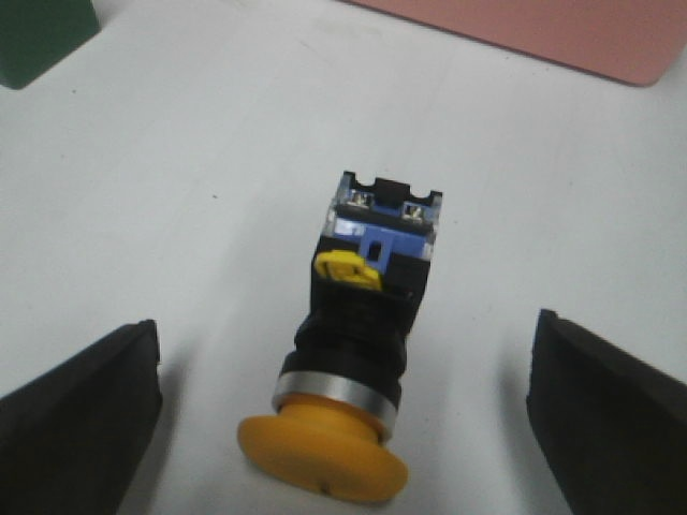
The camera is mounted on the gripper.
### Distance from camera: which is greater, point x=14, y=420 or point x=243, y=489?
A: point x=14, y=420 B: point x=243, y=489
B: point x=243, y=489

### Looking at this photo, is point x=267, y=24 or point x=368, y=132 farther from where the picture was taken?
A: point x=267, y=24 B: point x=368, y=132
A: point x=267, y=24

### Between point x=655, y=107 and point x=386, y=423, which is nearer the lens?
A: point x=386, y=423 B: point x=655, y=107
A: point x=386, y=423

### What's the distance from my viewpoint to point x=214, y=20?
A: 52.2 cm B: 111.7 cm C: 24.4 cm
C: 24.4 cm

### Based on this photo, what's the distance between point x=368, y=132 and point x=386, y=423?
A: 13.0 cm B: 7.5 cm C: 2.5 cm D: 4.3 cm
A: 13.0 cm

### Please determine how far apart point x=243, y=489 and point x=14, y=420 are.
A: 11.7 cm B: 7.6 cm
B: 7.6 cm

